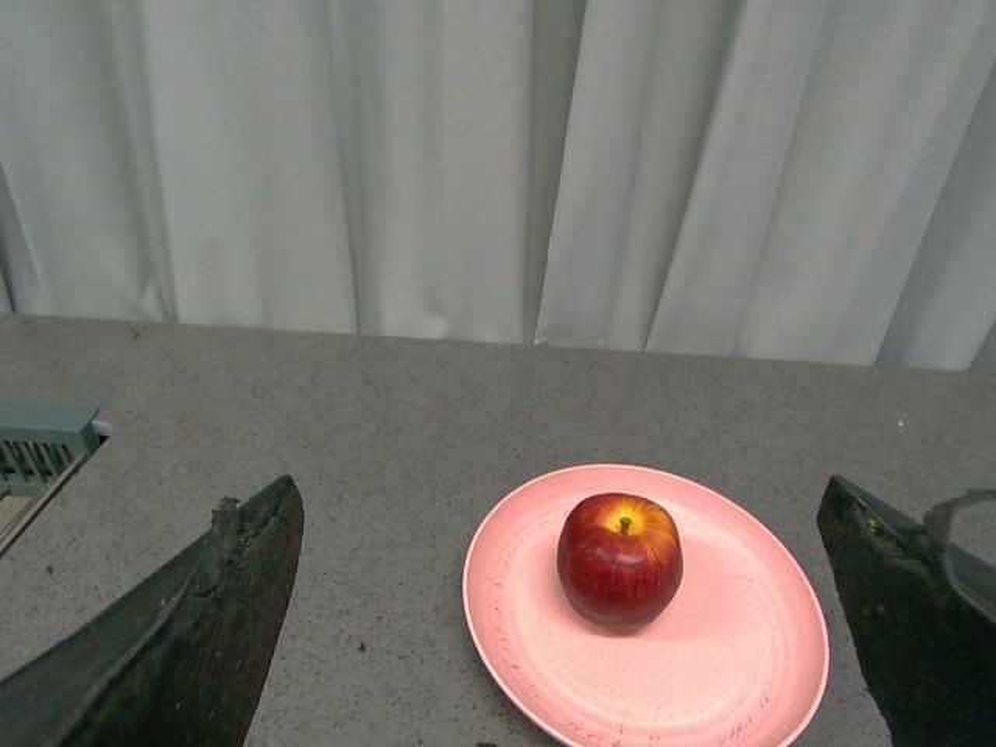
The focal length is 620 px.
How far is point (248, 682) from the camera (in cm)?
8.3
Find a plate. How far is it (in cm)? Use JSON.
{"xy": [732, 655], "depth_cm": 38.2}
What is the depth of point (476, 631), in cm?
36.4
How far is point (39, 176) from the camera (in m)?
0.618
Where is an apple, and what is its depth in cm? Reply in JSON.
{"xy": [621, 557], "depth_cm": 35.5}
